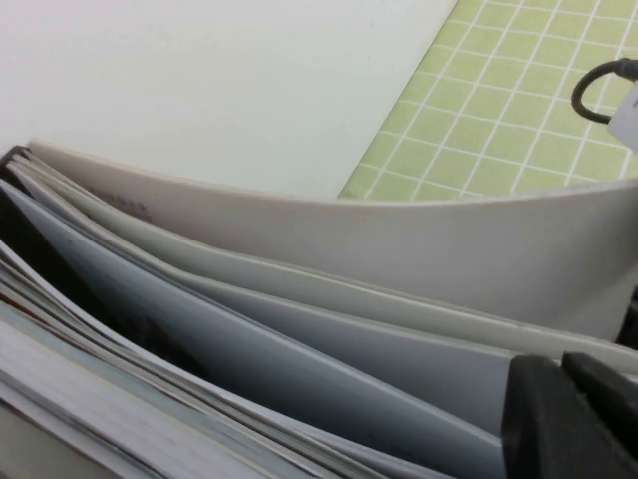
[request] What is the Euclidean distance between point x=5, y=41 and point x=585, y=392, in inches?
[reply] 8.6
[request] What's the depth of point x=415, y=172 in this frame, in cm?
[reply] 50.2
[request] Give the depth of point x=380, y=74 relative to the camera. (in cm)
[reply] 49.8
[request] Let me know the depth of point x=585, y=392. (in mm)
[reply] 98
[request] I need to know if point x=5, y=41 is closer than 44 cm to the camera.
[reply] yes
